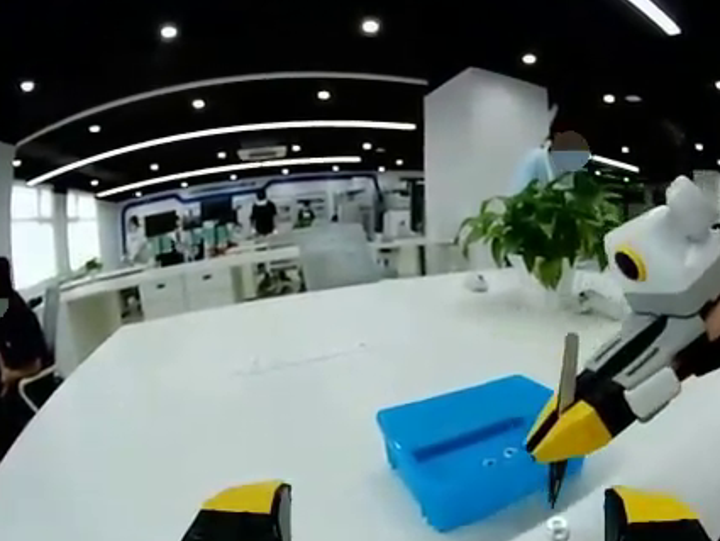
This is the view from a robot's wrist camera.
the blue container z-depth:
29.9 cm
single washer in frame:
yes
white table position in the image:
(195, 433)
